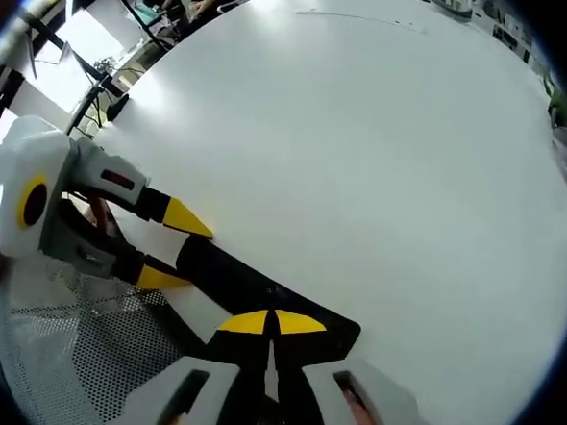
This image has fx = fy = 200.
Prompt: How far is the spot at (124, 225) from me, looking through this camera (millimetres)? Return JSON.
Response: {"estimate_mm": 209}

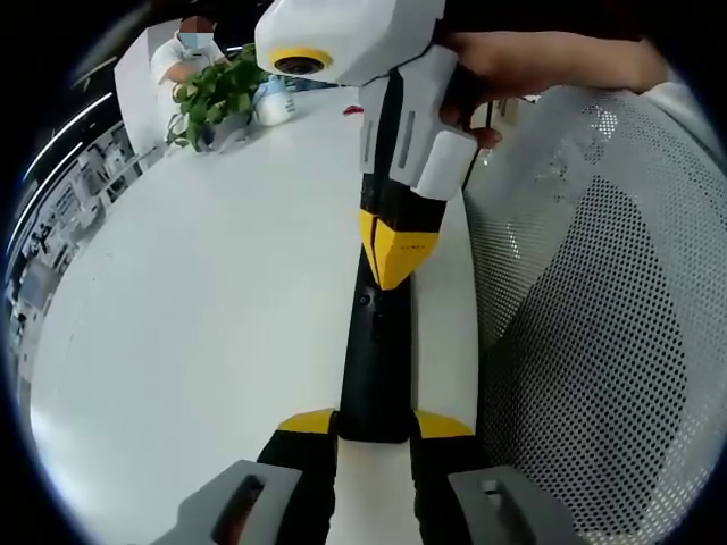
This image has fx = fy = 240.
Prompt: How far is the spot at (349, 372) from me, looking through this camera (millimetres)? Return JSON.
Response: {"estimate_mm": 133}

